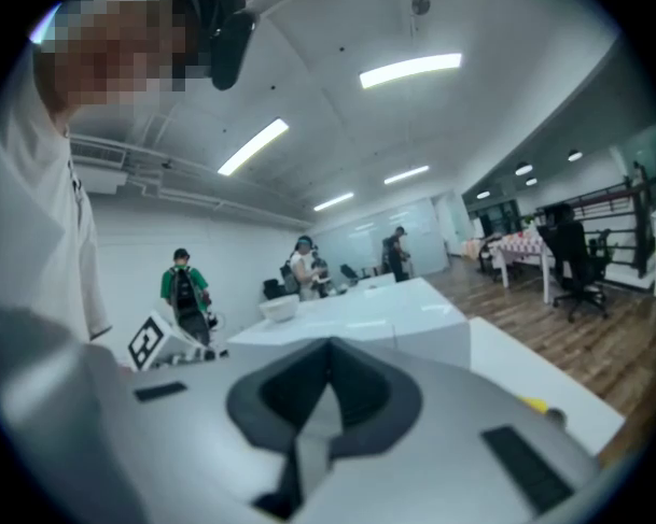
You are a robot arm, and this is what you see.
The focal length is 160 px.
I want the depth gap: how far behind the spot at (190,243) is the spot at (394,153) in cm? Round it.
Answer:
approx. 144 cm
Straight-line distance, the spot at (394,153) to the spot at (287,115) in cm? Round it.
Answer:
approx. 316 cm
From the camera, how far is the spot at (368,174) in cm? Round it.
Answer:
approx. 478 cm
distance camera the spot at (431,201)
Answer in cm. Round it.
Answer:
approx. 468 cm
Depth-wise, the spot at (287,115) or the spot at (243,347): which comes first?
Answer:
the spot at (243,347)
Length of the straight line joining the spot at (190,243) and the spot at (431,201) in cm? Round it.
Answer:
approx. 661 cm
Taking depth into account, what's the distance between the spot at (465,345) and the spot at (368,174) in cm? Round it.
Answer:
approx. 559 cm
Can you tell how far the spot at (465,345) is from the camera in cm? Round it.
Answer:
approx. 16 cm
